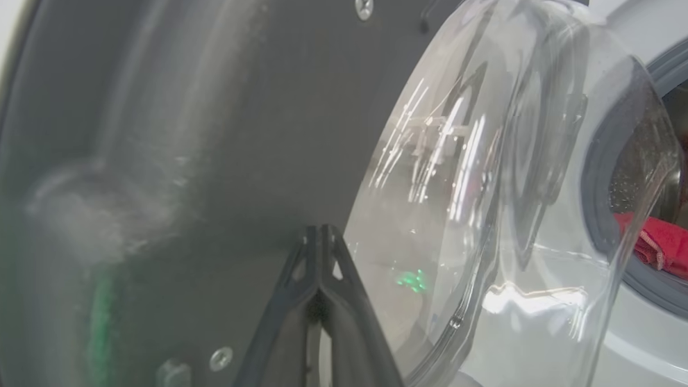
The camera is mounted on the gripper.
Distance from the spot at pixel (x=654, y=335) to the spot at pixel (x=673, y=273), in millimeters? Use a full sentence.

The vector from the spot at pixel (x=673, y=273) to the spot at pixel (x=654, y=335) has a length of 84 millimeters.

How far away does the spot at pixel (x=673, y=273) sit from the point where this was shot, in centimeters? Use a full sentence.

The spot at pixel (x=673, y=273) appears at a camera distance of 44.2 centimeters.

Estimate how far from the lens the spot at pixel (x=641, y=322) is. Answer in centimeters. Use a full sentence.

The spot at pixel (x=641, y=322) appears at a camera distance of 42.9 centimeters.

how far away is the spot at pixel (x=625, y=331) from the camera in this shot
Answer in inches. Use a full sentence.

The camera is separated from the spot at pixel (x=625, y=331) by 17.4 inches.

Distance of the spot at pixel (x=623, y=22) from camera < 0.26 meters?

no

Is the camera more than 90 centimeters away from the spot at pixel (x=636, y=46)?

no

